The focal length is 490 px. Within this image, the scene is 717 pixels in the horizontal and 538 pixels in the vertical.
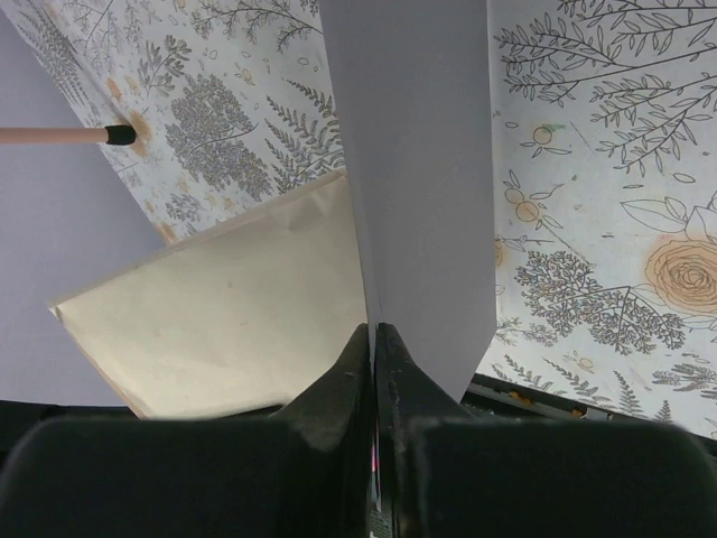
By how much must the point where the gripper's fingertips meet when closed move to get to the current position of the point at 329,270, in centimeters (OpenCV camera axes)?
(-1.4, -1.9, 0.0)

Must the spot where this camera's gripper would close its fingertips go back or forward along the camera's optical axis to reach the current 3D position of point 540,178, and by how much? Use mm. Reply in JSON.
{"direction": "forward", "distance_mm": 70}

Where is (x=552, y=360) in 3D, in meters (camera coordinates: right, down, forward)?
(0.119, 0.056, 0.290)

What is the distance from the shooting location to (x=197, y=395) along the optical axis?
155mm

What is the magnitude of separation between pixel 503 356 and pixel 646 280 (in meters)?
0.124

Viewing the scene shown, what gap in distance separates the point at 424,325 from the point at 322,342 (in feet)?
0.124

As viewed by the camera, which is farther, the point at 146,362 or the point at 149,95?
the point at 149,95

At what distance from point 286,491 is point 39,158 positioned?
0.727 metres

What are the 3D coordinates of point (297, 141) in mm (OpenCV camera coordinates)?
(-40, -84, 325)

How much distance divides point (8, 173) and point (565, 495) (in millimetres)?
733

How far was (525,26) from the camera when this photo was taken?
183 millimetres

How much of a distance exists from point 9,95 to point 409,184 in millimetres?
645

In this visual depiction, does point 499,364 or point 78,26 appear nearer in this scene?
point 499,364

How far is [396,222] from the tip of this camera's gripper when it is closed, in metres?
0.035

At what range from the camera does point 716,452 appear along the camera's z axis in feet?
0.821

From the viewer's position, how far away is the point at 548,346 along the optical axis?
285 millimetres

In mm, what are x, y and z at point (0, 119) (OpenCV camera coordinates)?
(-424, -177, 591)

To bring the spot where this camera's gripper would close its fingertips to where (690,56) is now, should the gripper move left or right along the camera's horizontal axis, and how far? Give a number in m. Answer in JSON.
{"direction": "right", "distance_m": 0.104}

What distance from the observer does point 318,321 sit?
154 millimetres

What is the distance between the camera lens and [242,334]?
14.9cm

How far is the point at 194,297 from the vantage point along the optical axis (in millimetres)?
141

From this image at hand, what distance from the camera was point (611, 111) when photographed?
0.181 m

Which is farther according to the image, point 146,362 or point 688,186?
point 688,186

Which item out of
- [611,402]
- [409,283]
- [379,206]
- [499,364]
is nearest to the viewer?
[379,206]

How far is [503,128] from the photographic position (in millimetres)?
217

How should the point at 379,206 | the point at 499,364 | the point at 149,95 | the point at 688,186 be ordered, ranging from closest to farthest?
the point at 379,206 < the point at 688,186 < the point at 499,364 < the point at 149,95

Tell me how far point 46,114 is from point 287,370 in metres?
0.619
